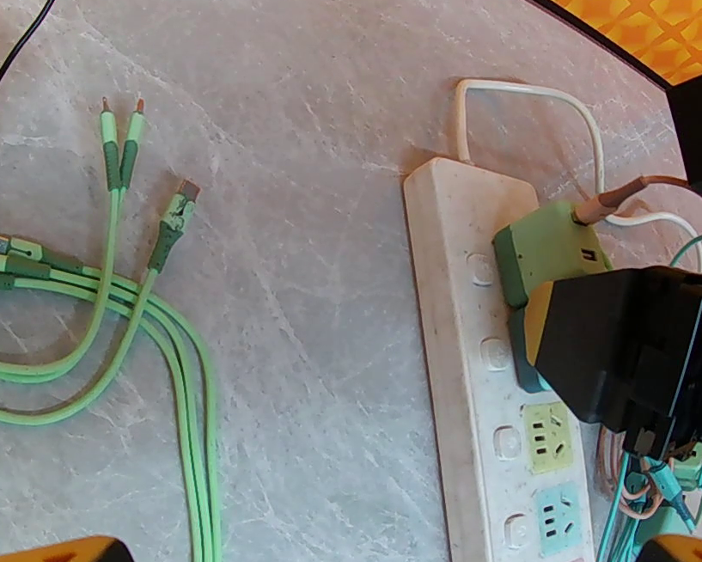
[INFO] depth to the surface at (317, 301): 25.7 centimetres.
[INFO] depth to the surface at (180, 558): 19.0 centimetres.
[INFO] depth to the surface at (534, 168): 38.0 centimetres.
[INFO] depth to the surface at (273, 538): 21.1 centimetres.
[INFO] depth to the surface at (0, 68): 18.5 centimetres.
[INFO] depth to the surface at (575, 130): 43.1 centimetres.
